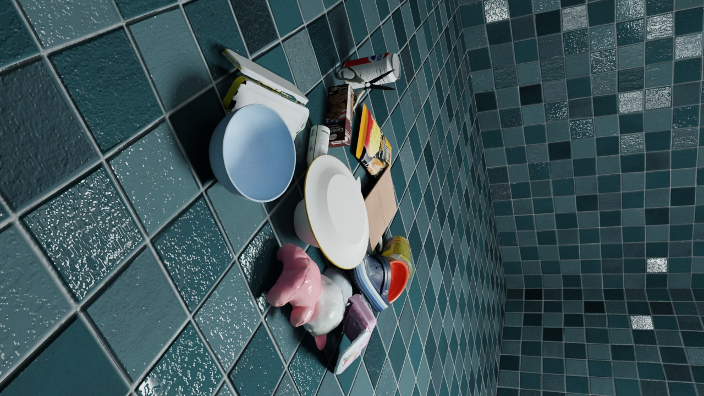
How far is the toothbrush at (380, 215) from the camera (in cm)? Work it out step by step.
Edge pixels: (377, 189), (372, 250)
Real size across the view ≈ 16.8 cm
Size in the image = √((377 - 372)² + (250 - 189)²) = 61 px
Focal length ≈ 500 px
Distance from the camera = focal length · real size / size in the image = 500 · 16.8 / 61 = 137.7 cm
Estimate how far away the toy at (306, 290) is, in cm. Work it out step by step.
Edge pixels: (276, 253), (343, 318)
Real size across the view ≈ 17.3 cm
Size in the image = √((343 - 276)² + (318 - 253)²) = 93 px
Distance from the camera = focal length · real size / size in the image = 500 · 17.3 / 93 = 93.0 cm
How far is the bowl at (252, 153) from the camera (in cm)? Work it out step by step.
Edge pixels: (255, 104), (255, 202)
Real size across the view ≈ 15.1 cm
Size in the image = 202 - 104 = 98 px
Distance from the camera = focal length · real size / size in the image = 500 · 15.1 / 98 = 77.0 cm
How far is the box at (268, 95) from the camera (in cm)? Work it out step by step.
Edge pixels: (222, 53), (307, 98)
Real size across the view ≈ 16.9 cm
Size in the image = √((307 - 222)² + (98 - 53)²) = 96 px
Distance from the camera = focal length · real size / size in the image = 500 · 16.9 / 96 = 88.0 cm
